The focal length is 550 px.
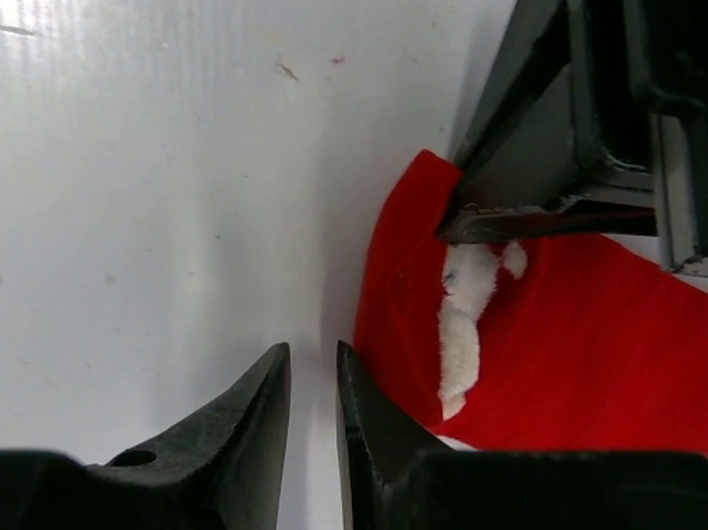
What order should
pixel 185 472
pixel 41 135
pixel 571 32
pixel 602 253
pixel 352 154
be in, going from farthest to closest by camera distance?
pixel 602 253
pixel 352 154
pixel 41 135
pixel 571 32
pixel 185 472

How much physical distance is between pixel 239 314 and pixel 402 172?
6.4 cm

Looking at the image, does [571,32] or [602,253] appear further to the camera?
[602,253]

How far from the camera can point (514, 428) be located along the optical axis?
0.585 feet

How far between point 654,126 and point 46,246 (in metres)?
0.137

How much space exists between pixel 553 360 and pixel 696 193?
121mm

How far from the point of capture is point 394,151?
162 mm

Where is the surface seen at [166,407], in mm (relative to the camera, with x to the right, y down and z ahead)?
(-55, 42, 158)

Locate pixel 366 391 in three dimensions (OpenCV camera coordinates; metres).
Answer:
(0.002, 0.025, 0.107)

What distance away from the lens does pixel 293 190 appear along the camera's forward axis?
0.511 ft

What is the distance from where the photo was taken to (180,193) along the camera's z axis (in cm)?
14.7

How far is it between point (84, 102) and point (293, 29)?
0.057 m

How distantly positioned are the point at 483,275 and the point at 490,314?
1.2 cm

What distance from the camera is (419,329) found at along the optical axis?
150 millimetres

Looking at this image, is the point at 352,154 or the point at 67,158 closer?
the point at 67,158

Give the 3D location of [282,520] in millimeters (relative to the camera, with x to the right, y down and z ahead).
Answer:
(-24, 85, 177)

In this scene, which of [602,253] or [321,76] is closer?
[321,76]

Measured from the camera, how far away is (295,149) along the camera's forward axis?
15.3 centimetres

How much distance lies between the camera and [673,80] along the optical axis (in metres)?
0.068

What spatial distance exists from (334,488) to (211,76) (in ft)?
0.438

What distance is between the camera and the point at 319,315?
16.6 cm

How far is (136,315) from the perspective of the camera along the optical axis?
15.0cm

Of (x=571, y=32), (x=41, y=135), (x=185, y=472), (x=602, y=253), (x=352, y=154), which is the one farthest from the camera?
(x=602, y=253)
